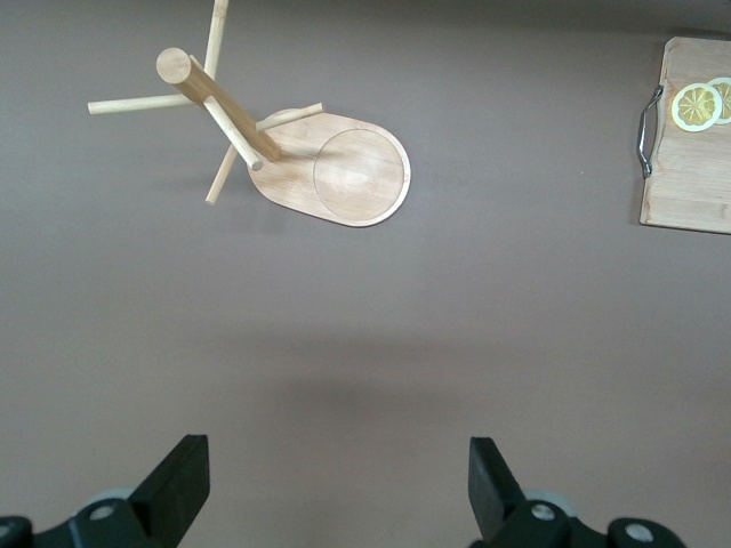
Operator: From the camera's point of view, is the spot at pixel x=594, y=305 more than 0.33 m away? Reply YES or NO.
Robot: YES
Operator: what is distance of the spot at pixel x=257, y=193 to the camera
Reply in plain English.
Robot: Approximately 0.595 m.
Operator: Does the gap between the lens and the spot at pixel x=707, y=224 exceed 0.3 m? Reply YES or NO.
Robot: YES
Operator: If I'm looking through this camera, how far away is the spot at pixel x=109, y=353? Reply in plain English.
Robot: Its depth is about 0.616 m.
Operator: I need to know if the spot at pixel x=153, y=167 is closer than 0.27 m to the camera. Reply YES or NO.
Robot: NO
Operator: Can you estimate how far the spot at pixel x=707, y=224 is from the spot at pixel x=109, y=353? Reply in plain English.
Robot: My estimate is 0.824 m.
